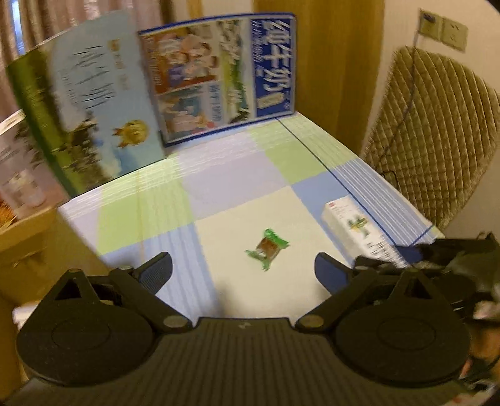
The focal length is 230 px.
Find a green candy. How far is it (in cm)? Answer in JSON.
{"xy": [267, 248], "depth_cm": 23.8}
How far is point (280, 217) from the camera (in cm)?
26.5
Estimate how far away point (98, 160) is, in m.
0.32
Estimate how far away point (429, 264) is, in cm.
13.5
